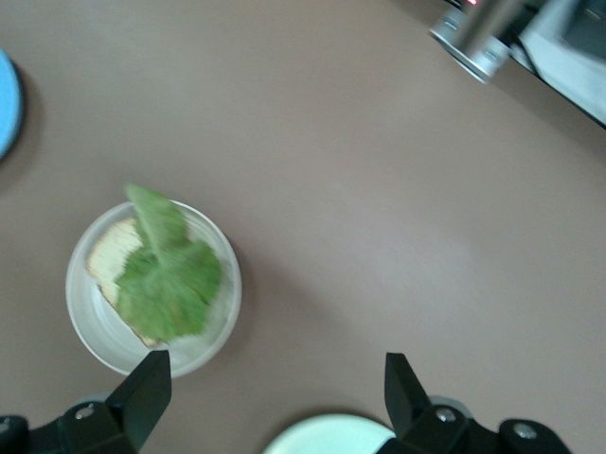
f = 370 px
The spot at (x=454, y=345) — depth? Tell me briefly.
That's 404 mm.

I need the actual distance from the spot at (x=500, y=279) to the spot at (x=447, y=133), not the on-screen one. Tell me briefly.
That's roughly 176 mm.

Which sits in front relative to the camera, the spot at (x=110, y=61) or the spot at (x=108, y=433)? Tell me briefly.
the spot at (x=108, y=433)

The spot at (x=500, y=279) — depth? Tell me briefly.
406 mm from the camera.

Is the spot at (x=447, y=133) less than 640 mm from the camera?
yes

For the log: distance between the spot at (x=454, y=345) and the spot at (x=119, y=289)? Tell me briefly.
Looks like 373 mm.

